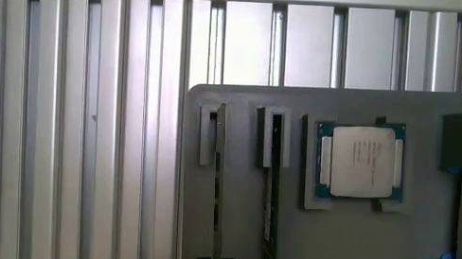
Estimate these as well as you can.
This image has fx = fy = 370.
If the square silver processor gets towed away from the middle of the image, which side goes last, left or right?
Answer:
left
If the arm reached for the image centre instead of the square silver processor, which way would it be off from the square silver processor, left or right?
Answer:
left
